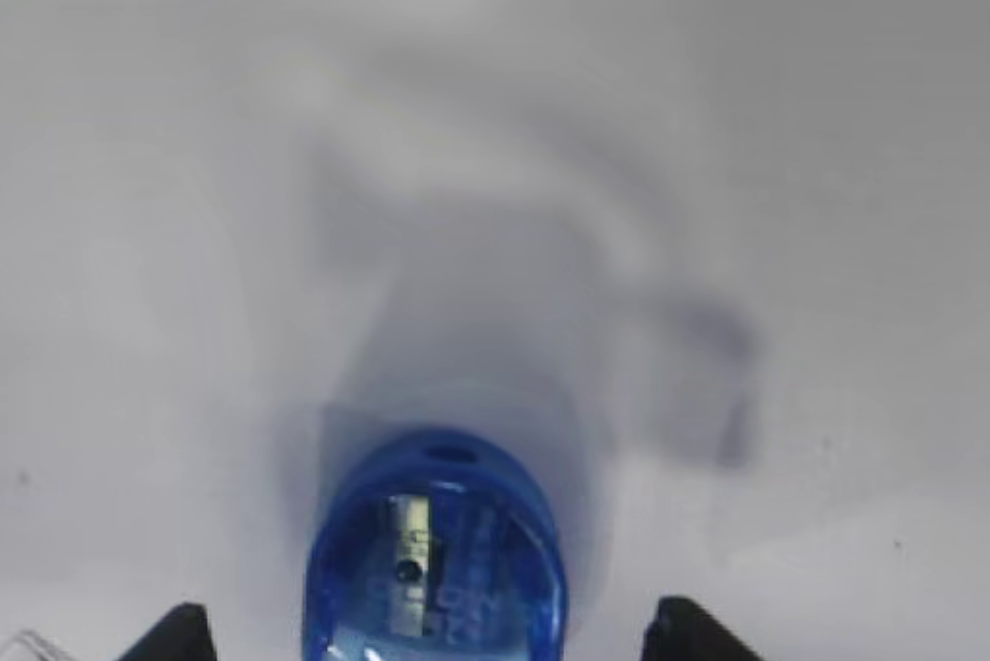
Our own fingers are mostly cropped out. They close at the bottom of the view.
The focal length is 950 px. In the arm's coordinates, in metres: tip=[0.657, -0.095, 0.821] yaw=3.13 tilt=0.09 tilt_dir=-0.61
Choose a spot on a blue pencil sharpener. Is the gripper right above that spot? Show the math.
Blue pencil sharpener: pixel (434, 582)
Going straight down, the gripper lands at: (426, 588)
Gap right in the image ≈ 0.001 m
Gap up in the image ≈ 0.001 m
Image right, in the arm's axes = (cos(yaw), sin(yaw)) = (cos(3.13), sin(3.13)) = (-1.000, 0.012)
Image up, in the arm's axes = (-sin(yaw), cos(yaw)) = (-0.012, -1.000)
Move = gap right · image right + gap up · image up = 0.001 · (-1.000, 0.012) + 0.001 · (-0.012, -1.000) = (-0.001, -0.001) m
New position = tip + move = (0.657, -0.095) + (-0.001, -0.001) = (0.656, -0.096) m
Distance to move = √((-0.001)² + (-0.001)²) = 0.001 m
Lined up (within 0.02 m)? 0.001 < 0.02, so yes
